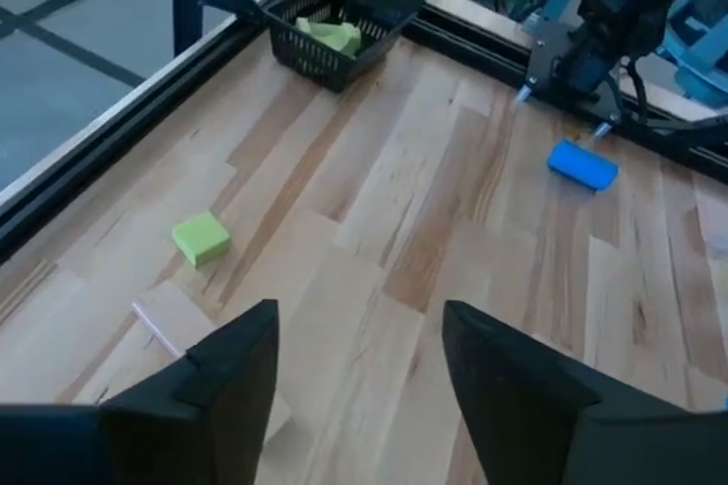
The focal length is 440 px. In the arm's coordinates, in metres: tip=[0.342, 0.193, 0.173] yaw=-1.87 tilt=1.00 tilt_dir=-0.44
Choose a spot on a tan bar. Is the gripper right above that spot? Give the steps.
Tan bar: at (171, 321)
Going straight down, the gripper lands at: (282, 466)
Gap right in the image ≈ -0.079 m
Gap up in the image ≈ 0.079 m
Image right, in the arm's axes = (cos(yaw), sin(yaw)) = (cos(-1.87), sin(-1.87)) = (-0.295, -0.956)
Image up, in the arm's axes = (-sin(yaw), cos(yaw)) = (0.956, -0.295)
Move = gap right × image right + gap up × image up = -0.079 × (-0.295, -0.956) + 0.079 × (0.956, -0.295) = (0.099, 0.052) m
Target = tip + move = (0.342, 0.193) + (0.099, 0.052) = (0.441, 0.245) m
Length of the move = √(0.099² + 0.052²) = 0.112 m
Lined up (within 0.02 m)? 0.112 ≥ 0.02, so no
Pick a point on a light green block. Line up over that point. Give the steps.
Light green block: at (201, 239)
Going straight down, the gripper lands at: (282, 466)
Gap right in the image ≈ -0.071 m
Gap up in the image ≈ 0.145 m
Image right, in the arm's axes = (cos(yaw), sin(yaw)) = (cos(-1.87), sin(-1.87)) = (-0.295, -0.956)
Image up, in the arm's axes = (-sin(yaw), cos(yaw)) = (0.956, -0.295)
Move = gap right × image right + gap up × image up = -0.071 × (-0.295, -0.956) + 0.145 × (0.956, -0.295) = (0.160, 0.025) m
Target = tip + move = (0.342, 0.193) + (0.160, 0.025) = (0.502, 0.218) m
Length of the move = √(0.160² + 0.025²) = 0.162 m
Lined up before moving (within 0.02 m)? 0.162 ≥ 0.02, so no
